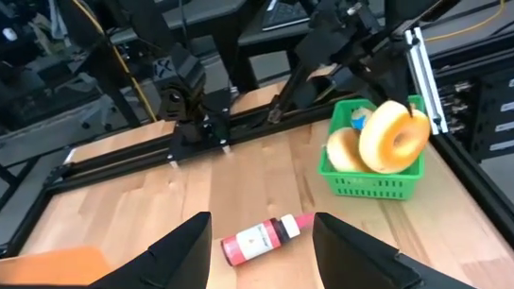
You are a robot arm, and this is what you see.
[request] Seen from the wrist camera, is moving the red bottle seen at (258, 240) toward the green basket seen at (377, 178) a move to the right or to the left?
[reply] Right
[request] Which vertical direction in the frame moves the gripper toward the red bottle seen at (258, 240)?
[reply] Down
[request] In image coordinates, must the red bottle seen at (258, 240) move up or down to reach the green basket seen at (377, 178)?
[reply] Up
